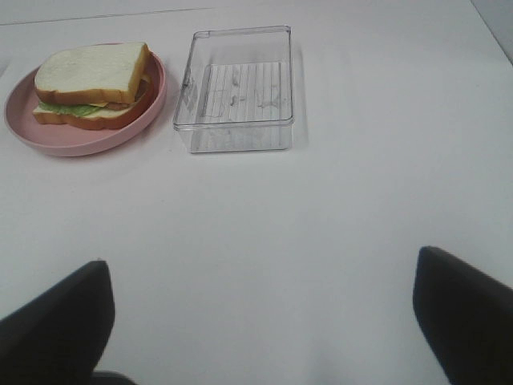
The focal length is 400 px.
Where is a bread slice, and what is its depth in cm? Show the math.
Location: (93, 74)
Edges: (35, 75), (142, 72)
Span in the image = sqrt((142 - 35)^2 + (75 - 72)^2) = 107 px
True span: about 13.7 cm
Distance = focal length * true span / span in the image = 400 * 13.7 / 107 = 51.2 cm
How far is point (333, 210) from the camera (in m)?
0.398
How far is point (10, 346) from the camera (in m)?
0.076
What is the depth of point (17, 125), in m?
0.504
